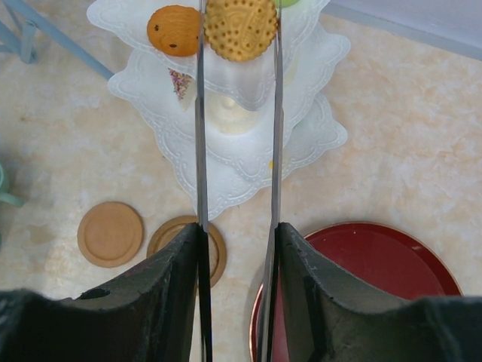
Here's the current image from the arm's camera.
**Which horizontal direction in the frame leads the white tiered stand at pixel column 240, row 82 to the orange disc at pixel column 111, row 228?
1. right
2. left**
2

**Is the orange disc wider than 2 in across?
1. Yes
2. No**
1

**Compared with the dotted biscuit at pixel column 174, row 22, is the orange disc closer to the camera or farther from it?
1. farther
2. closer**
1

